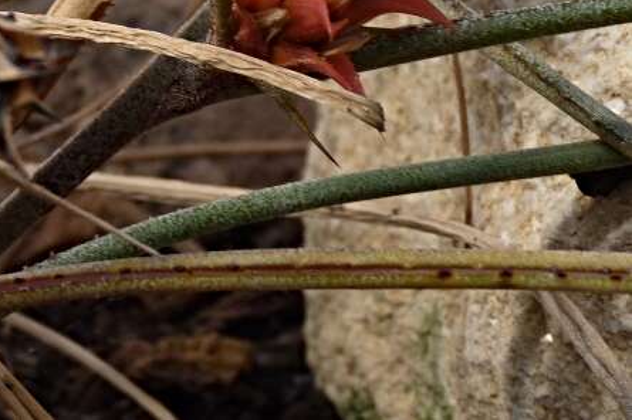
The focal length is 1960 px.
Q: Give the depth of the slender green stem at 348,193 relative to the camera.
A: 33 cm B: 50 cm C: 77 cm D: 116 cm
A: B
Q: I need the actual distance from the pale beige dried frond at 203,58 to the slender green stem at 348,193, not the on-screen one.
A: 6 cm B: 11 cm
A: A
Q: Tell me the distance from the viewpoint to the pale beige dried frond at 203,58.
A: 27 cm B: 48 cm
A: B
